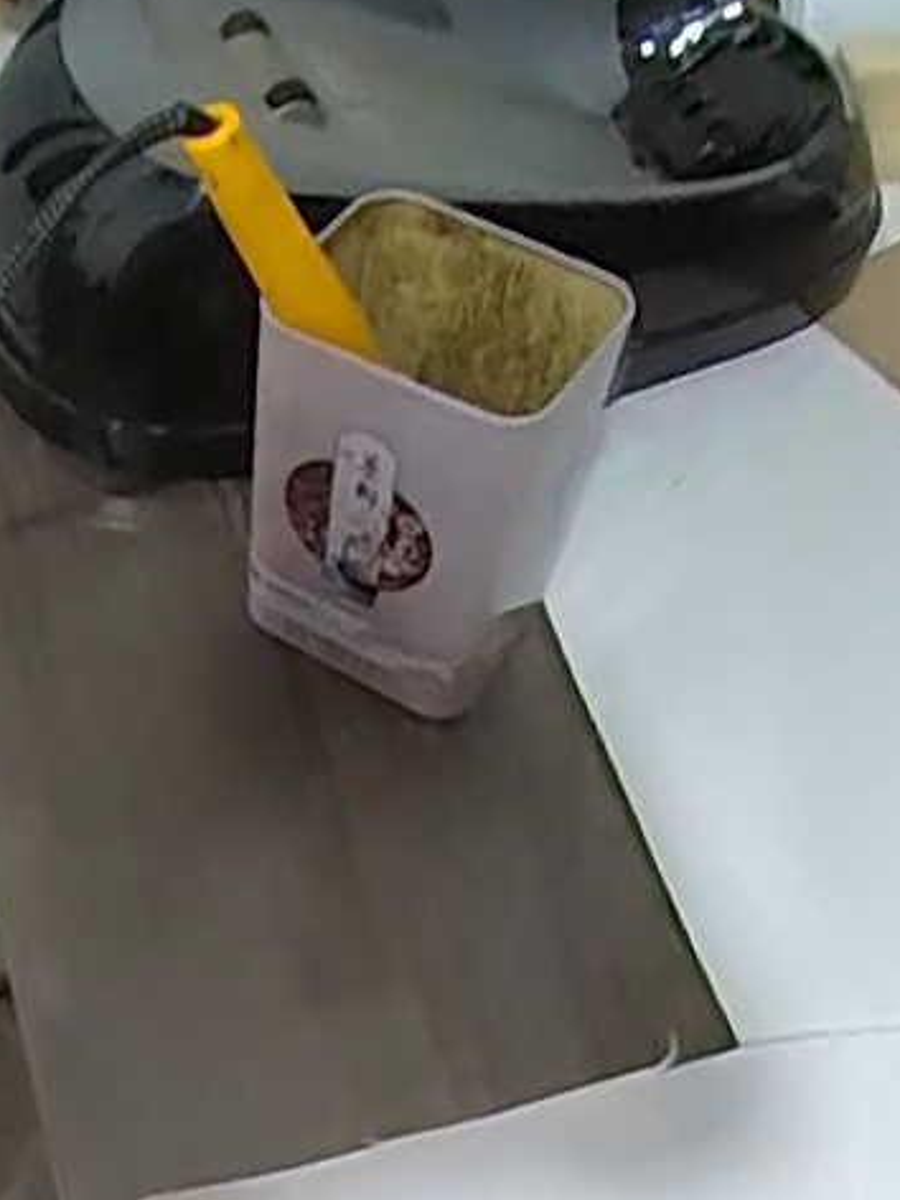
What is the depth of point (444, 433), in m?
0.37
